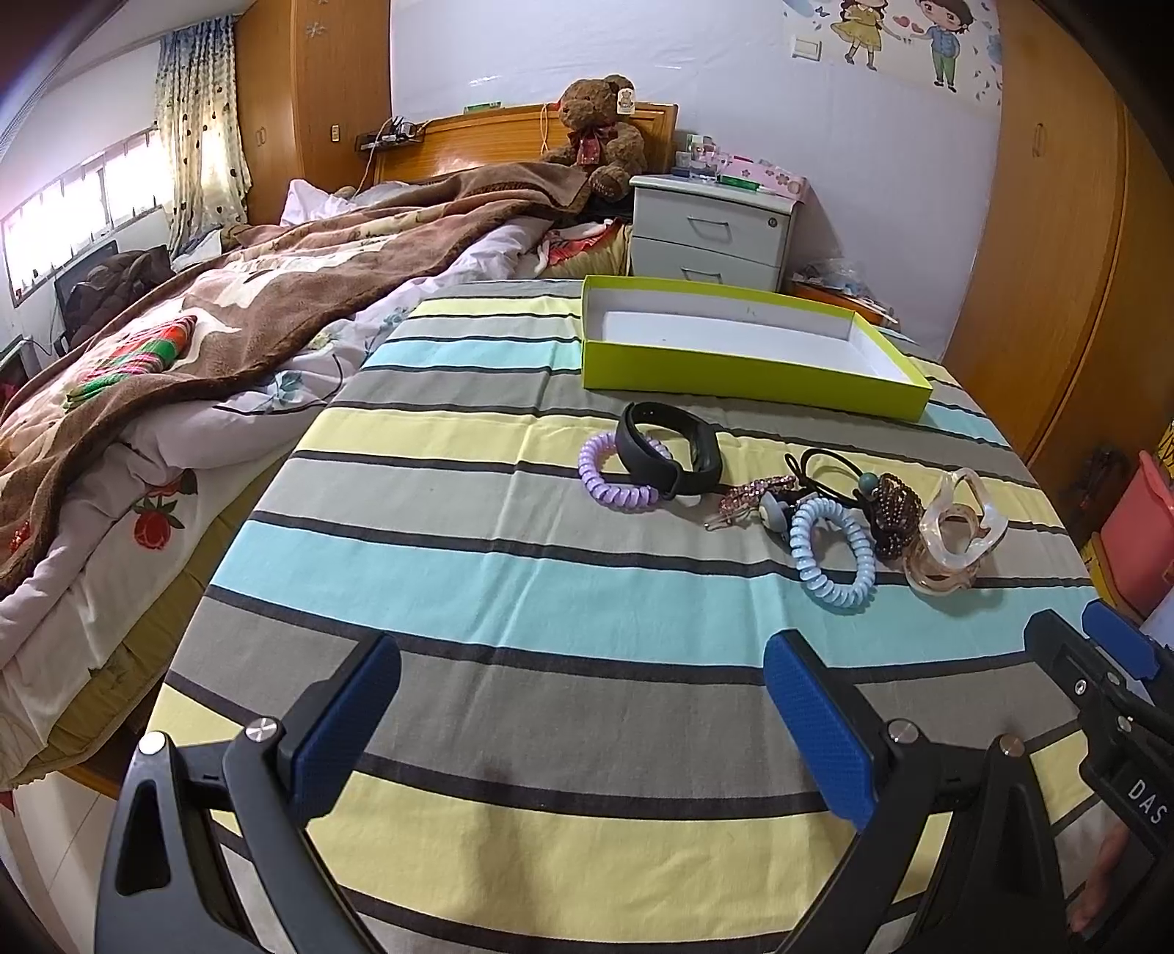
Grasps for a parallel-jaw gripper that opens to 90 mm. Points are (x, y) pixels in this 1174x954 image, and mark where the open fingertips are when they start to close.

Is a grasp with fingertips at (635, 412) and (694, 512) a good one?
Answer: Yes

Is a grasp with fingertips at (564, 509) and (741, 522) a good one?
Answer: No

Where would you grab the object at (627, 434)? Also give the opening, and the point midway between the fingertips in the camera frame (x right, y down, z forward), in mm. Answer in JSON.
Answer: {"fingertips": [[566, 442], [734, 470]], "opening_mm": 90, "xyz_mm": [37, -26, 232]}

